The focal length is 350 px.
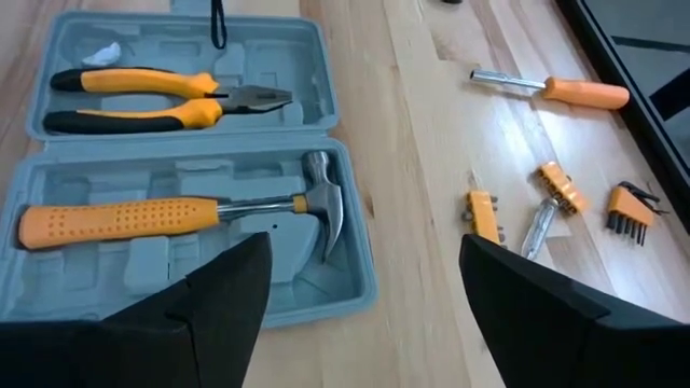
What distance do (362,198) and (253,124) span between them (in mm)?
97

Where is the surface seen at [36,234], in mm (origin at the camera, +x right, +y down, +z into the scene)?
(-169, 24, 191)

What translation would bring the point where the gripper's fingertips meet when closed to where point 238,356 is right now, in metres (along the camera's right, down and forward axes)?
(-0.035, 0.019, -0.029)

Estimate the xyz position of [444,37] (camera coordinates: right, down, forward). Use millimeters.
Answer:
(109, -166, 376)

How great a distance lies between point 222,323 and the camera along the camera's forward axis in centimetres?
7.1

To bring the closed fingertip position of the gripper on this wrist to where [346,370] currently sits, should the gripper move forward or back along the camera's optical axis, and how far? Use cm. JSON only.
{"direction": "forward", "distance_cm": 10.0}

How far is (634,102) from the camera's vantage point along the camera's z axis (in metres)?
0.36

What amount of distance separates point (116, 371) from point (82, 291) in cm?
20.0

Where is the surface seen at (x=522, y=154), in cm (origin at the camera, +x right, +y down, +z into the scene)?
(16.3, -3.4, 31.7)

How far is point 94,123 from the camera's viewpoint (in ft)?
0.73

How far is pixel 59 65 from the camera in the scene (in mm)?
249

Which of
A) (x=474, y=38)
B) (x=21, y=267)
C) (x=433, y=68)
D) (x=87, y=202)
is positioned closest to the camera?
(x=21, y=267)

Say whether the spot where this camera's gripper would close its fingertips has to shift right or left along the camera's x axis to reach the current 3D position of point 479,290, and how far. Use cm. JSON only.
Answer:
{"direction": "right", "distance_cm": 2.6}

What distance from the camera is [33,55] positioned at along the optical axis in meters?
0.27

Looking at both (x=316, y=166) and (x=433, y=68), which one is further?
(x=433, y=68)

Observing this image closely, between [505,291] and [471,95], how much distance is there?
0.30 meters

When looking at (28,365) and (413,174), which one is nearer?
(28,365)

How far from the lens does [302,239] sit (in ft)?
0.73

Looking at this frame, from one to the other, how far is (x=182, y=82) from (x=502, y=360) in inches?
10.29

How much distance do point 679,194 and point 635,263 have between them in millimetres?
95

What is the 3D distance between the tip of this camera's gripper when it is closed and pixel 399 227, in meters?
0.15

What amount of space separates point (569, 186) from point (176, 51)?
0.35 m

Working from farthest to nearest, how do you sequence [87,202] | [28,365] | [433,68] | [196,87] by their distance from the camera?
1. [433,68]
2. [196,87]
3. [87,202]
4. [28,365]

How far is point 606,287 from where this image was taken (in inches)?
10.62

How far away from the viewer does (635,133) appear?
0.35 meters

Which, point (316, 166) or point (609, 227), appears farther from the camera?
point (609, 227)

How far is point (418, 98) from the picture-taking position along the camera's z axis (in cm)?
32.5
